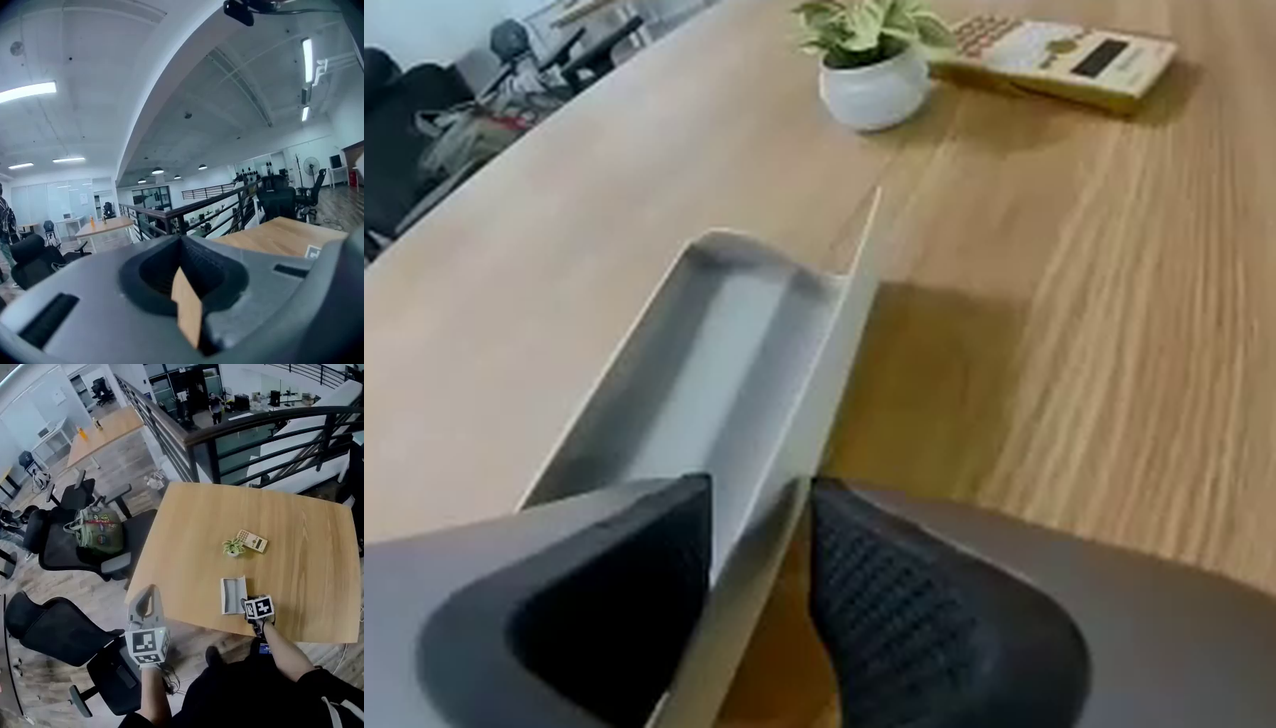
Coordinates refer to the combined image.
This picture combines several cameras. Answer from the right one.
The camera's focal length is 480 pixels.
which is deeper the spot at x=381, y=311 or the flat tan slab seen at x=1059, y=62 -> the spot at x=381, y=311
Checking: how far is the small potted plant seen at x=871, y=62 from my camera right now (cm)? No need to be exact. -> about 21 centimetres
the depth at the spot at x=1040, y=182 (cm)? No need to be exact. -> about 20 centimetres
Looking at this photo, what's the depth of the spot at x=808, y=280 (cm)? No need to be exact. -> about 19 centimetres
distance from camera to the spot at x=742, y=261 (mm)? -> about 198 millimetres
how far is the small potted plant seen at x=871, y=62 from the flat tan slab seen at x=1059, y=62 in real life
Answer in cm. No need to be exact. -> about 11 centimetres
